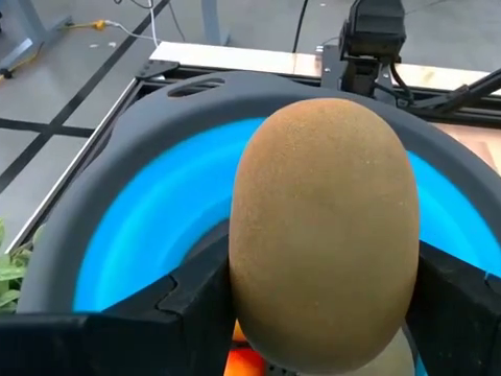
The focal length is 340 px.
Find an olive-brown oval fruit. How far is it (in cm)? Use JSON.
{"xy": [323, 198], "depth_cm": 6.9}
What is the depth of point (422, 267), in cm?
8.4
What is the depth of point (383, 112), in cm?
18.6
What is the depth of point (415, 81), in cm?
63.7
